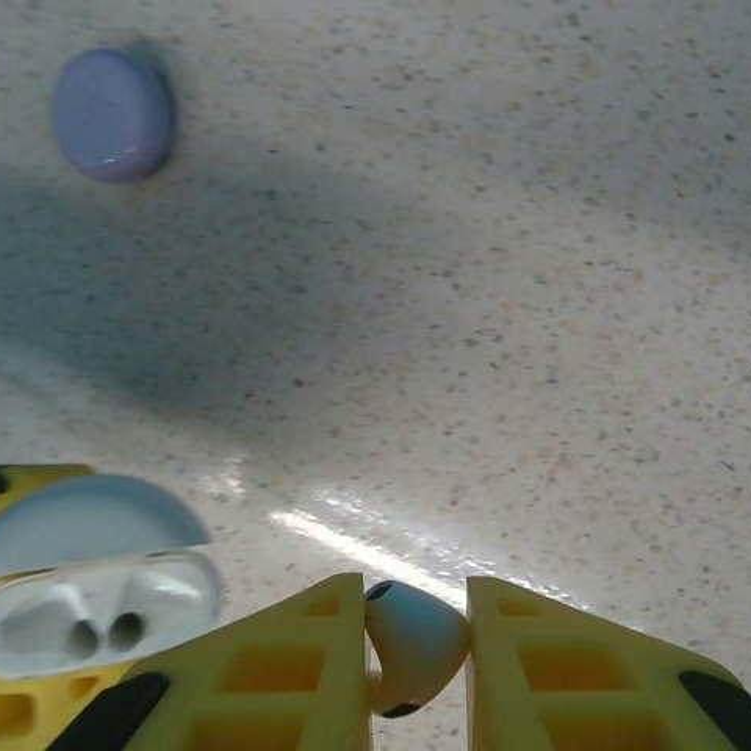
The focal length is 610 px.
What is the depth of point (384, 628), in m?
0.081
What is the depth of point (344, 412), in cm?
24.1
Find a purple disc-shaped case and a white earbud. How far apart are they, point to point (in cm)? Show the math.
Purple disc-shaped case: pixel (111, 108), depth ≈ 23.0 cm
White earbud: pixel (420, 637), depth ≈ 8.2 cm
Offset across the image ≈ 17.9 cm
Depth offset = 23.0 - 8.2 = 14.8 cm
Straight-line distance = √(offset across the image² + depth offset²) = √(17.9² + 14.8²) = 23.2 cm
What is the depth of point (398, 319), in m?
0.231
